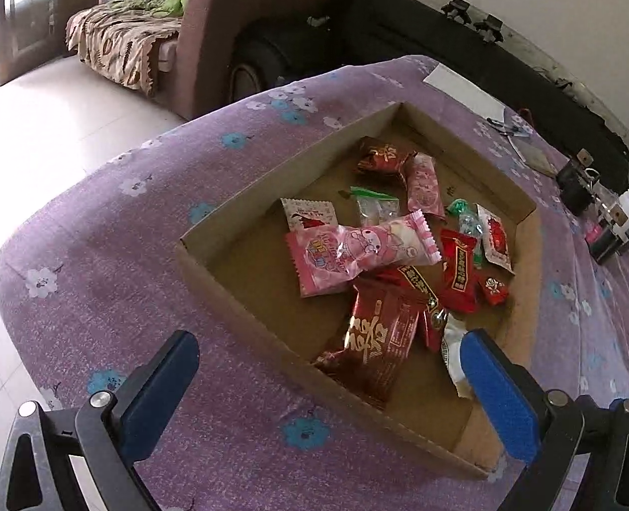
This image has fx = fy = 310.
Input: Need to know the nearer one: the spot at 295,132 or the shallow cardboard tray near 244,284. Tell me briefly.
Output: The shallow cardboard tray near 244,284, I think.
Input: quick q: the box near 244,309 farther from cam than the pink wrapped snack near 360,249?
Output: No
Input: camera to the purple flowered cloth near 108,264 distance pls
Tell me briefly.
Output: Depth: 14.9cm.
